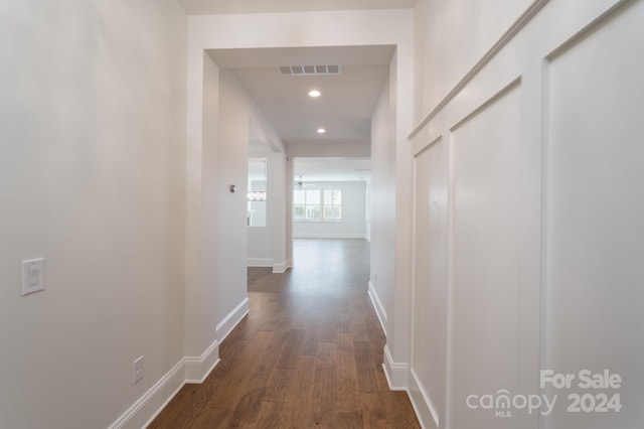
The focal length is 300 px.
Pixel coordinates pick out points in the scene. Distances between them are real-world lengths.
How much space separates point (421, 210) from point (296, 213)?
41.5ft

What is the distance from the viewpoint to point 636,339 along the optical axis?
53 centimetres

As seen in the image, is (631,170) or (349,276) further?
(349,276)

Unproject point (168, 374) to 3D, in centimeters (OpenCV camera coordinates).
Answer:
(-100, 104, 195)

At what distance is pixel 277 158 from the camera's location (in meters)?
6.04

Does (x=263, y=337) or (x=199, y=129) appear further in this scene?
(x=263, y=337)

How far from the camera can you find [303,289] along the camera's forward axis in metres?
4.80

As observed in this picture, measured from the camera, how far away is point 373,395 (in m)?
2.01

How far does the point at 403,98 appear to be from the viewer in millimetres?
2094

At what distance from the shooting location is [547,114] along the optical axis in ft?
2.43

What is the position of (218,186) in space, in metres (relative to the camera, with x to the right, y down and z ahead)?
(-0.90, -0.24, 2.61)

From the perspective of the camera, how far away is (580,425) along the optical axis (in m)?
0.65

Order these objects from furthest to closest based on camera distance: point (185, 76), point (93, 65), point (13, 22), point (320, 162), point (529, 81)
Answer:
point (320, 162) → point (185, 76) → point (93, 65) → point (13, 22) → point (529, 81)

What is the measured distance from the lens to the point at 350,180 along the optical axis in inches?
530

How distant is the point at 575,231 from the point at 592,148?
7.1 inches

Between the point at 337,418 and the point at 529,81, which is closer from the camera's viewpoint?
the point at 529,81

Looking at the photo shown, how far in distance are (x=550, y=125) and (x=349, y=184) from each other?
13391 mm

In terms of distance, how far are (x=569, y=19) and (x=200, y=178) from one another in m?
2.07

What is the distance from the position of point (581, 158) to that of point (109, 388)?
6.64 ft

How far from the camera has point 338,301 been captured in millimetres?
4137

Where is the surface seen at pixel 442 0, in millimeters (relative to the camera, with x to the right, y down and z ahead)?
(608, -1081, 1507)

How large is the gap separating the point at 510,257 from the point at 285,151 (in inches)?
224

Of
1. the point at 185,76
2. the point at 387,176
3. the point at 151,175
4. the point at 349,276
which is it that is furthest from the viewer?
the point at 349,276
